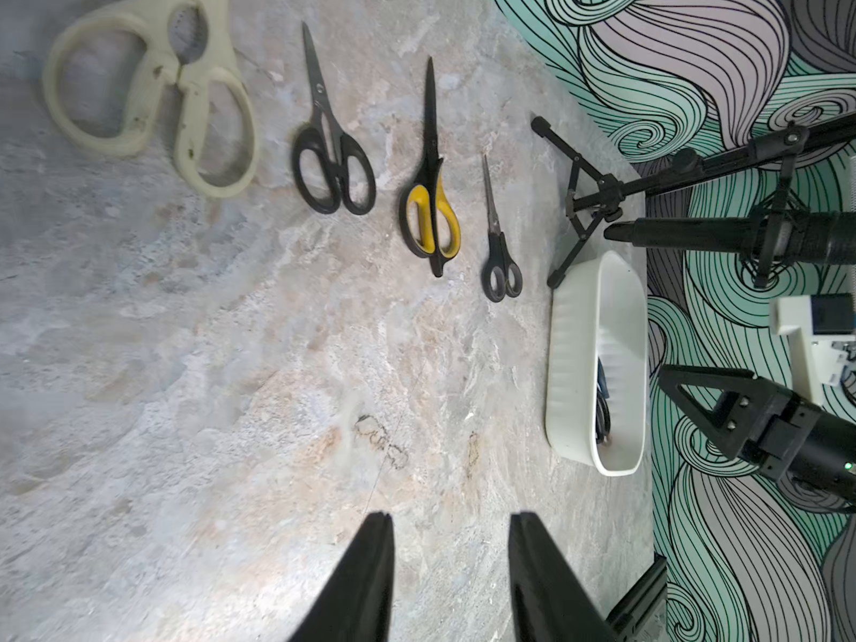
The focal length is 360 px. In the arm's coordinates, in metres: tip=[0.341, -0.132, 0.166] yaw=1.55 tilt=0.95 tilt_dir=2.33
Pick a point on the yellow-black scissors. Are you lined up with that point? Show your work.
Yellow-black scissors: at (424, 191)
Going straight down, the gripper lands at: (256, 449)
Gap right in the image ~ 0.109 m
Gap up in the image ~ 0.179 m
Image right, in the arm's axes = (cos(yaw), sin(yaw)) = (cos(1.55), sin(1.55)) = (0.021, 1.000)
Image up, in the arm's axes = (-sin(yaw), cos(yaw)) = (-1.000, 0.021)
Move = gap right * image right + gap up * image up = 0.109 * (0.021, 1.000) + 0.179 * (-1.000, 0.021) = (-0.177, 0.113) m
New position = tip + move = (0.341, -0.132) + (-0.177, 0.113) = (0.164, -0.019) m
Distance to move = sqrt((-0.177)**2 + 0.113**2) = 0.210 m
Lined up (within 0.02 m)? 0.210 >= 0.02, so no
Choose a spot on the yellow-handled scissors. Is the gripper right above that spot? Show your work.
Yellow-handled scissors: at (209, 71)
Going straight down, the gripper lands at: (256, 449)
Gap right in the image ~ -0.041 m
Gap up in the image ~ 0.187 m
Image right, in the arm's axes = (cos(yaw), sin(yaw)) = (cos(1.55), sin(1.55)) = (0.021, 1.000)
Image up, in the arm's axes = (-sin(yaw), cos(yaw)) = (-1.000, 0.021)
Move = gap right * image right + gap up * image up = -0.041 * (0.021, 1.000) + 0.187 * (-1.000, 0.021) = (-0.188, -0.037) m
New position = tip + move = (0.341, -0.132) + (-0.188, -0.037) = (0.153, -0.169) m
Distance to move = sqrt((-0.188)**2 + (-0.037)**2) = 0.192 m
Lined up (within 0.02 m)? 0.192 >= 0.02, so no
